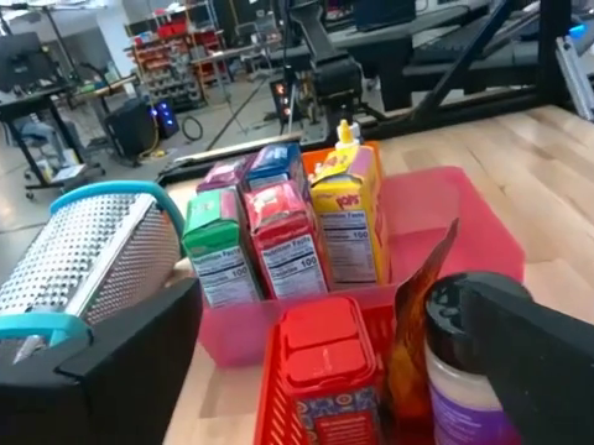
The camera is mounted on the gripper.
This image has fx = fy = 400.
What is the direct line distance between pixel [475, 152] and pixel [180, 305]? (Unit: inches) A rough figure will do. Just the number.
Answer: 24
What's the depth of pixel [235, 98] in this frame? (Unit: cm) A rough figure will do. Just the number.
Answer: 403
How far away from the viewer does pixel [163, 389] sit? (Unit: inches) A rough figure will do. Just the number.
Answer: 3
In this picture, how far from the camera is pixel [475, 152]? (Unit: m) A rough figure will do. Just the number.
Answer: 0.60
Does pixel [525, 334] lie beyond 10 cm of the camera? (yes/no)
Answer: No
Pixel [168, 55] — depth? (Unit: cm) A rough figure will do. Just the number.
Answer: 395
